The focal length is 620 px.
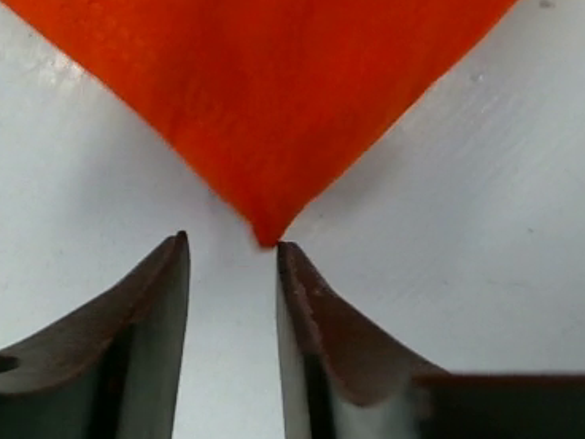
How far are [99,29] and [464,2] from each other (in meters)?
0.080

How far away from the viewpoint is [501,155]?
0.546ft

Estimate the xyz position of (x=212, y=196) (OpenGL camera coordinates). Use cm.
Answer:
(-2.2, 0.6, -16.9)

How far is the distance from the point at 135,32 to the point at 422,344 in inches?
4.84

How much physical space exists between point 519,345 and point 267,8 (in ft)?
0.422

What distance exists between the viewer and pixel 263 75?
0.134m

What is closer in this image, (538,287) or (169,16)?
(169,16)

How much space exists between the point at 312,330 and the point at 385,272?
0.302ft

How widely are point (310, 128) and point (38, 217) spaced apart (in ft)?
0.278

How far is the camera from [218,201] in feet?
0.558

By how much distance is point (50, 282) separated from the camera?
0.180 m

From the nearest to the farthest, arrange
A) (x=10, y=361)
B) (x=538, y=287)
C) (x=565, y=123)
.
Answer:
1. (x=10, y=361)
2. (x=565, y=123)
3. (x=538, y=287)

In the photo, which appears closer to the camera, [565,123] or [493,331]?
[565,123]

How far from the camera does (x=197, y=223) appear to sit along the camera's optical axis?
0.173 m

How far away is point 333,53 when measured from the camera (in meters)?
0.129

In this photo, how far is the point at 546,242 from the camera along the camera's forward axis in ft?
0.585

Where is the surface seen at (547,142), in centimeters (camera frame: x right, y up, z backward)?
(6.7, 2.0, -16.5)

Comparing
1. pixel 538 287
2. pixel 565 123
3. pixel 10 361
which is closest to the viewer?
pixel 10 361

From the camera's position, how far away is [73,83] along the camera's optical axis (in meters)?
0.154

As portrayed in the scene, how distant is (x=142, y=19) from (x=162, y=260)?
0.176 ft

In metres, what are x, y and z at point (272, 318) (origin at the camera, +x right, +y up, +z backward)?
(-0.006, -0.029, -0.188)

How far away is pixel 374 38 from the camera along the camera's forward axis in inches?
4.99
